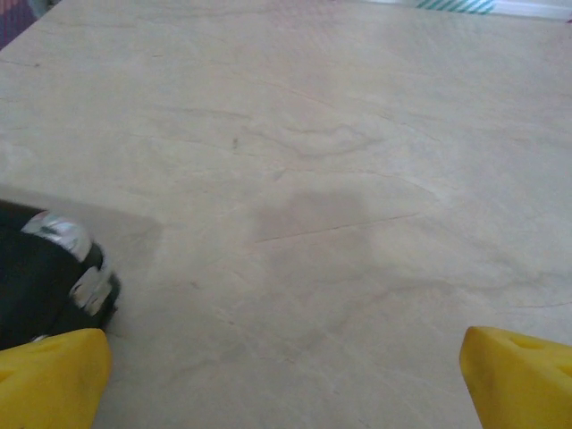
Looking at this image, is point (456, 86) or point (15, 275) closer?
point (15, 275)

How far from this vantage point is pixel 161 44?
32.0 cm

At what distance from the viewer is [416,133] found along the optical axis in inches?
10.19

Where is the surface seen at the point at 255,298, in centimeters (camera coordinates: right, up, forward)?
(-1.3, -4.1, 17.4)

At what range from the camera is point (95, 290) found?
0.134 m

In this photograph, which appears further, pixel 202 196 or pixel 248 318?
pixel 202 196

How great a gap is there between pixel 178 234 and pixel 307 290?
7.7 centimetres

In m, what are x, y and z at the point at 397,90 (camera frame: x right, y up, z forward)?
(0.097, 0.104, 0.292)

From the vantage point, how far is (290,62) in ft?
1.019

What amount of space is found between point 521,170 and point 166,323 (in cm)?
24.7

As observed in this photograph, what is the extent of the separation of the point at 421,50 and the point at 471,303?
0.854ft

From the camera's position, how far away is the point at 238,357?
0.515 feet

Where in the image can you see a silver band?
(64, 233)

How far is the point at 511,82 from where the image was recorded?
1.012ft

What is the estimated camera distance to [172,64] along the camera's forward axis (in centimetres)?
30.0

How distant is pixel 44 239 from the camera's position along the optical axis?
118 mm

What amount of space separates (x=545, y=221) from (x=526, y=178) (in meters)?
0.037

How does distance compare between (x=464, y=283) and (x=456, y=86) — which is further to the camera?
(x=456, y=86)
